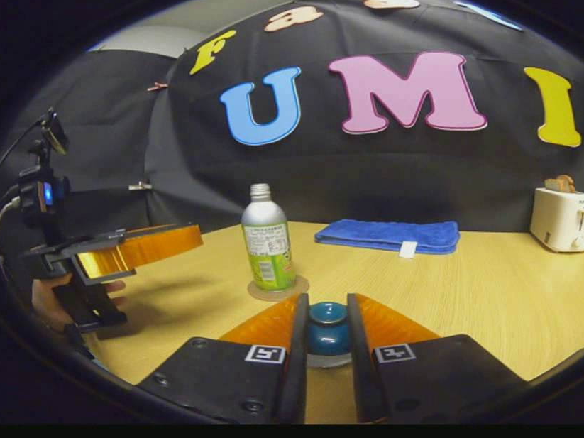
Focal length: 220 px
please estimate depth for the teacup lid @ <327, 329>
Maybe 10.9 cm.

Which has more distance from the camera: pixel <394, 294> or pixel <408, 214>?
Pixel <408, 214>.

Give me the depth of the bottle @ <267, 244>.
30.0 cm or so.

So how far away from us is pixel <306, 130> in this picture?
Maybe 60.4 cm.

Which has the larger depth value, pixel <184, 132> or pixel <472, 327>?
That would be pixel <184, 132>.

